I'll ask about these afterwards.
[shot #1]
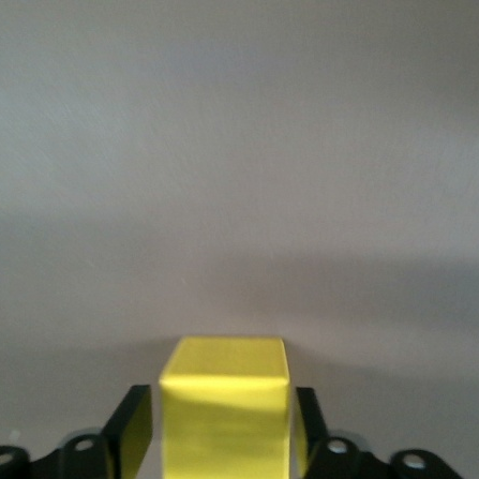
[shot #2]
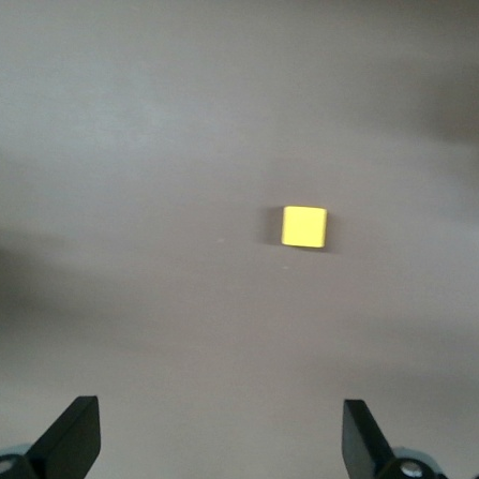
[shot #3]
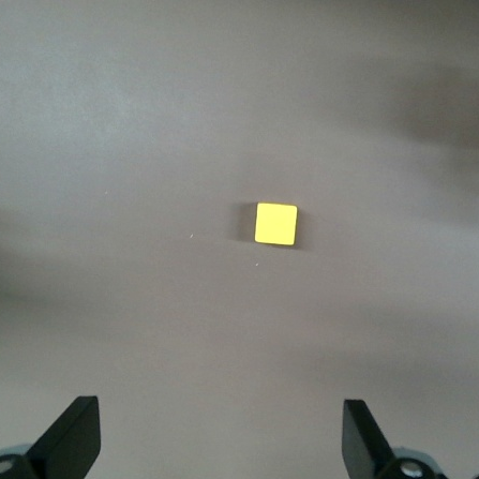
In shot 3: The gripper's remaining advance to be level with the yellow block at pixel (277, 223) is 379 mm.
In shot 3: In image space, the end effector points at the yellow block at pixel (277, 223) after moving up.
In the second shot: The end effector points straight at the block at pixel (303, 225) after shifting 81 mm to the right and 59 mm up.
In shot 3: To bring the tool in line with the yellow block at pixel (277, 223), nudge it right.
